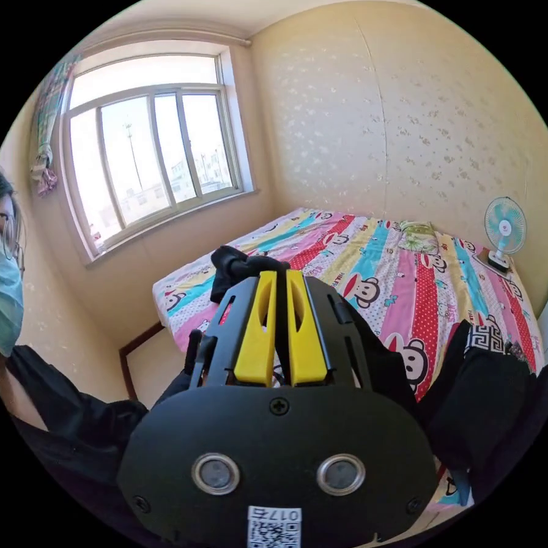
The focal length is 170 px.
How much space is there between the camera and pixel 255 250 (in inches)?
41.36

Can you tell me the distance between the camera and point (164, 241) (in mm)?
1227

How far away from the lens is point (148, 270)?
47.10 inches

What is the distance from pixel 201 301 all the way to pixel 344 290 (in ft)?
2.055

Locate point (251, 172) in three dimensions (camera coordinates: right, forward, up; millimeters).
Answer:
(-236, 1577, 1048)

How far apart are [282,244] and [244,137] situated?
1.274 metres

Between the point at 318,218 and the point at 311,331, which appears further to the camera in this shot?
the point at 318,218

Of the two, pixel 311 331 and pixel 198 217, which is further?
pixel 198 217

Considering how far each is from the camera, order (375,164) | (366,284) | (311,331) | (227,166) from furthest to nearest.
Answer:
1. (227,166)
2. (375,164)
3. (366,284)
4. (311,331)

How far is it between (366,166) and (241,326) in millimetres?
1550

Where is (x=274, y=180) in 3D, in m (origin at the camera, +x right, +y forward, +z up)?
(-0.002, 1.748, 1.041)

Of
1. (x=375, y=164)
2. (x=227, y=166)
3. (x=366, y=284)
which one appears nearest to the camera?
(x=366, y=284)

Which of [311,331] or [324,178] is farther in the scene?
[324,178]

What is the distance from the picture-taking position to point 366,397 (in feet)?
0.142

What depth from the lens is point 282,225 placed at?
1.344 metres

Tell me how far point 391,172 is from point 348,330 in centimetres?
150.4

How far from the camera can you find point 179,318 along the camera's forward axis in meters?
0.660

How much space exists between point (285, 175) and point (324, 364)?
1.903 m

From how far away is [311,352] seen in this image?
0.066 meters

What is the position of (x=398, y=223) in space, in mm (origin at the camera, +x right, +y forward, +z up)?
(996, 1116, 406)

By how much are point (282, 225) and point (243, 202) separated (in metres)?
0.566

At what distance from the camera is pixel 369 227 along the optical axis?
111.8 centimetres

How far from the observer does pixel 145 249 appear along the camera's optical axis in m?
1.137
